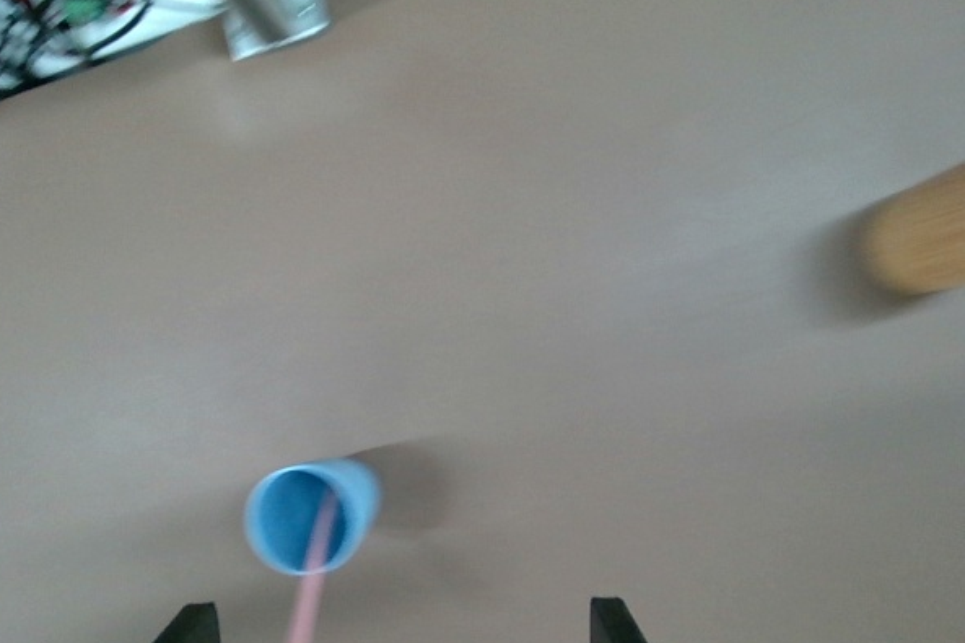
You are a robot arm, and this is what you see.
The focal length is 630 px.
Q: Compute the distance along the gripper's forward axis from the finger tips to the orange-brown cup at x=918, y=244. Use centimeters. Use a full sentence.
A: The forward offset of the orange-brown cup at x=918, y=244 from the gripper's fingertips along the approach axis is 27.1 cm.
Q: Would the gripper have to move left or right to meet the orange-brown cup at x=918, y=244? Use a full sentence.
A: Compared with the jaws, the orange-brown cup at x=918, y=244 is off to the right.
